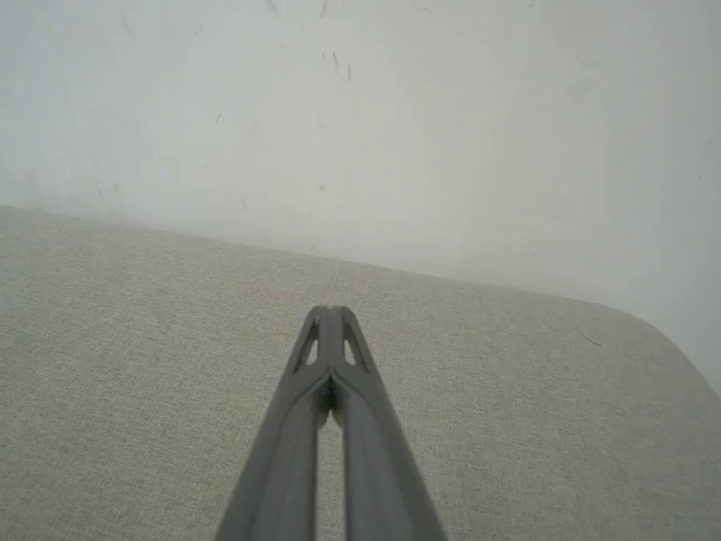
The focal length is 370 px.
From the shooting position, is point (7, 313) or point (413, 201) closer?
point (7, 313)

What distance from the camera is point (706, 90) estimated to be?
1.378ft

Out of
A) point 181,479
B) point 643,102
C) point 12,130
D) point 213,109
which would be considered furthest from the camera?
point 12,130

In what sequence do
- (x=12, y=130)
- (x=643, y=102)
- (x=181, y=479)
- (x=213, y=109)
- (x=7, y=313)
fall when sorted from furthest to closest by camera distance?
(x=12, y=130)
(x=213, y=109)
(x=643, y=102)
(x=7, y=313)
(x=181, y=479)

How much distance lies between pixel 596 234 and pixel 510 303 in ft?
0.658

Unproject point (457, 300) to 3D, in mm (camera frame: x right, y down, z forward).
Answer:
(104, 33, 405)

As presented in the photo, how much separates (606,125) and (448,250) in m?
0.236

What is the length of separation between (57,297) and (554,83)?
564 mm

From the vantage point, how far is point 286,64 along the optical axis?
0.473 meters

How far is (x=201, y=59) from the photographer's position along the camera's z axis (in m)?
0.485

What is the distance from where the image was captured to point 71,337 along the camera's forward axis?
273mm

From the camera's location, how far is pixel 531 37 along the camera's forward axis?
42.3cm

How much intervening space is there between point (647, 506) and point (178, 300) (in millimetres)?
390

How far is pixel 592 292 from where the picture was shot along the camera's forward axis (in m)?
0.561

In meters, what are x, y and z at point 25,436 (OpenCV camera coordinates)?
(-0.209, 0.103, 0.202)

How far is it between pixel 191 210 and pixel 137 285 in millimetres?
290

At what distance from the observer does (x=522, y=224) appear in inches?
20.78

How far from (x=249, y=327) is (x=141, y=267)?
0.530 feet

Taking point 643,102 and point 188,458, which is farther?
point 643,102

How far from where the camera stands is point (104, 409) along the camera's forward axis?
0.735ft

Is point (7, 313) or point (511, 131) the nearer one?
point (7, 313)

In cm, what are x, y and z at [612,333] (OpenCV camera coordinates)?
(26.8, 6.7, 40.1)

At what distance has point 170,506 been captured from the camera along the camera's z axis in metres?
0.185
